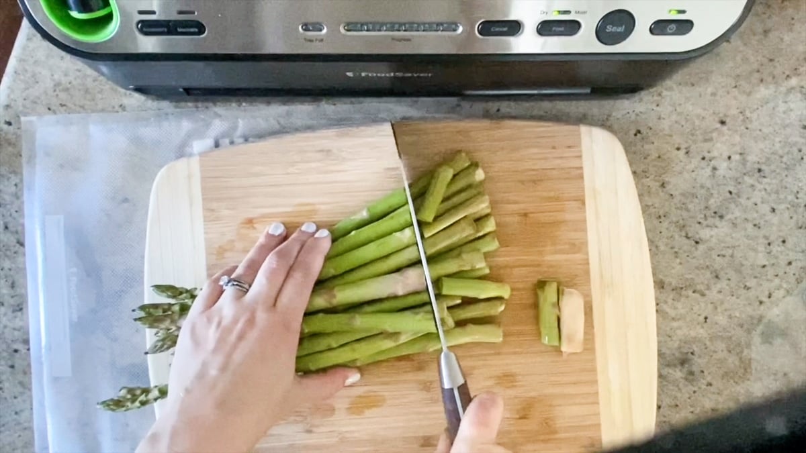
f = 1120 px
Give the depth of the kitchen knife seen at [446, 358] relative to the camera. 70.3 centimetres
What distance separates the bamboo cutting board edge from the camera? 75.2 centimetres
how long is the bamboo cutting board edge 34.0 centimetres
